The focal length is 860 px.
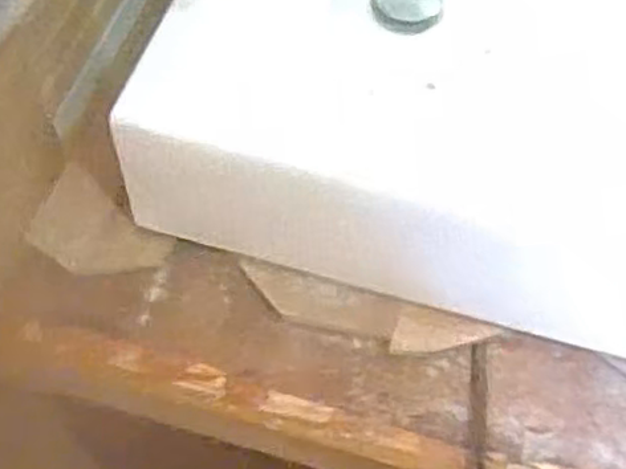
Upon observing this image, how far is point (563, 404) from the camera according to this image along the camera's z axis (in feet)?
2.243

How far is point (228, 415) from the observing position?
26.35 inches

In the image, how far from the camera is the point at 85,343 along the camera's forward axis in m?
0.693

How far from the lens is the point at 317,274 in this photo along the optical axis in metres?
0.723

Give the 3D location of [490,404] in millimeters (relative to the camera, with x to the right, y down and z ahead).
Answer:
(138, 129, 677)

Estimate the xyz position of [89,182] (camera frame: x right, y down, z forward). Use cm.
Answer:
(-19.1, -4.7, 75.0)

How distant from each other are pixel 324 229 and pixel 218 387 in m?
0.147

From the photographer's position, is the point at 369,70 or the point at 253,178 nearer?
the point at 253,178

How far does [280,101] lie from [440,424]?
0.283 meters

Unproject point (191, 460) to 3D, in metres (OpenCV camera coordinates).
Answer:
(-0.178, 0.331, 1.340)

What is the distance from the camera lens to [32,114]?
27.04 inches

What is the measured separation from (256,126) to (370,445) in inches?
10.16

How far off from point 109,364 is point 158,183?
0.146m

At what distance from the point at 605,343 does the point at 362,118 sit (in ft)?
0.886

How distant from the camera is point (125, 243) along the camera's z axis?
728 mm

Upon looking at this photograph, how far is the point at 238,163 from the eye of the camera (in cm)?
66.7

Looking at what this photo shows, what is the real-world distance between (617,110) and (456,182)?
0.156 meters

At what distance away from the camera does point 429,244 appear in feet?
2.288

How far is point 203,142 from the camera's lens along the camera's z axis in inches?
25.67
